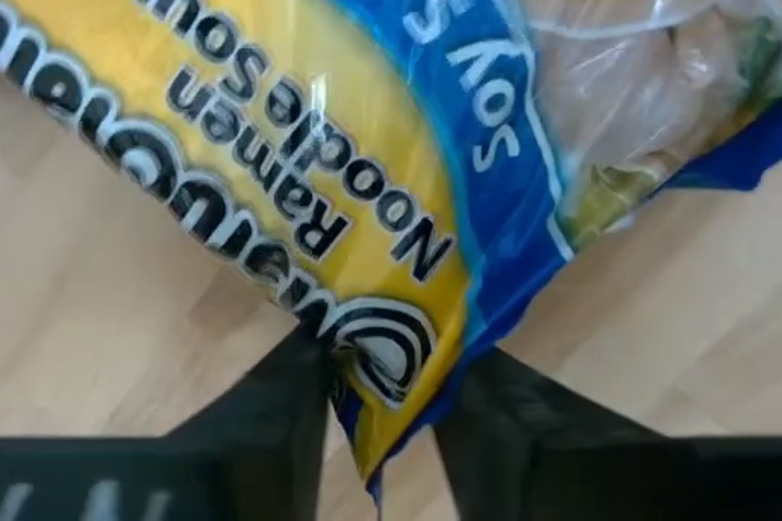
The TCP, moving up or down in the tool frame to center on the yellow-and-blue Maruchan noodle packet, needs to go 47 millimeters up.
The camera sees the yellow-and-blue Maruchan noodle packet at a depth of 78 millimeters.
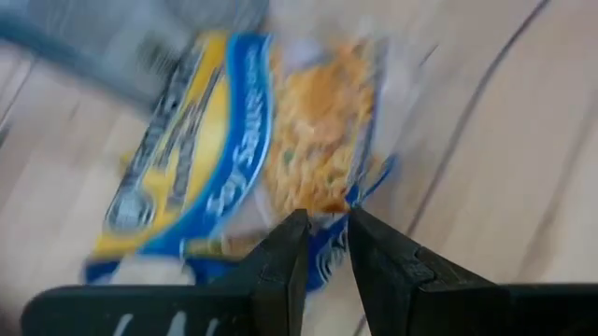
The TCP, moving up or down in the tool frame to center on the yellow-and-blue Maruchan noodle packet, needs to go 23 millimeters up.
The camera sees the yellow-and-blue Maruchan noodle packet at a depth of 114 millimeters.
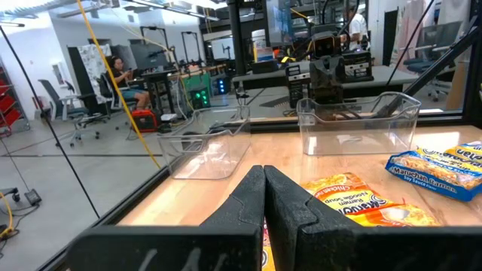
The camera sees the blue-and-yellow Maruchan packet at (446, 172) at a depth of 381 millimeters.
